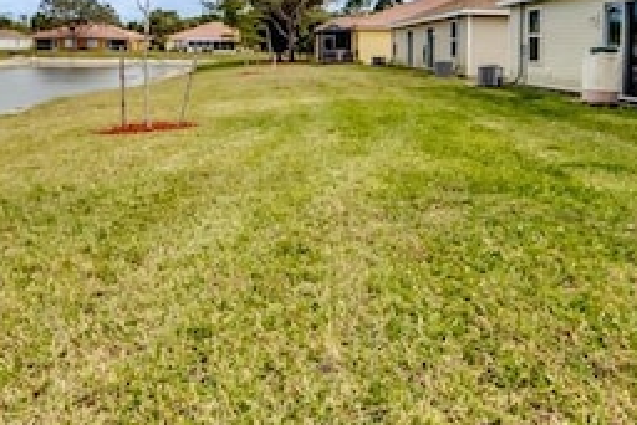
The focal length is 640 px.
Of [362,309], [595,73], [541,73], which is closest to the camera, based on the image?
[362,309]

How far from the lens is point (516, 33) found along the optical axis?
1784 cm

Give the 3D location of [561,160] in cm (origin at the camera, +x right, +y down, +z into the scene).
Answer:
(252, -59, 672)

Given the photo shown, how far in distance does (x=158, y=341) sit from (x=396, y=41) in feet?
108

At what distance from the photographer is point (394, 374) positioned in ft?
9.16

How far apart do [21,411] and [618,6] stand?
1324 cm

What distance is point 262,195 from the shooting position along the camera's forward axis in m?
5.66

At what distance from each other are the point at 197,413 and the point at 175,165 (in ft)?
16.1

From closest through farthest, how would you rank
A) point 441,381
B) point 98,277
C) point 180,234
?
point 441,381 → point 98,277 → point 180,234

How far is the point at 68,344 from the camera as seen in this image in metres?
3.15

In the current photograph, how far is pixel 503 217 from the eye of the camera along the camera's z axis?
4.75 metres

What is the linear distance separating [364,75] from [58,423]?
21429mm

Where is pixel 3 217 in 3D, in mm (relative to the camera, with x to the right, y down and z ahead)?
(-2586, 1, 5365)

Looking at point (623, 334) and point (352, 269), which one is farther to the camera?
point (352, 269)

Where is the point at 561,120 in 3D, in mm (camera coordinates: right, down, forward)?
(3774, -1488, 9941)

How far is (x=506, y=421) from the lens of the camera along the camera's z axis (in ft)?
8.08

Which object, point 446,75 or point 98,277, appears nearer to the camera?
point 98,277

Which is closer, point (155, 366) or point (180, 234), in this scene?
point (155, 366)

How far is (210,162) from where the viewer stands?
7.23 m

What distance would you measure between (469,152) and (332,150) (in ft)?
5.16

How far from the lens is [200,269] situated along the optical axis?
13.1 feet

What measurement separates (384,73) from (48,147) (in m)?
17.8

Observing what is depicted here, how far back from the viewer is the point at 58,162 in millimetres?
7648
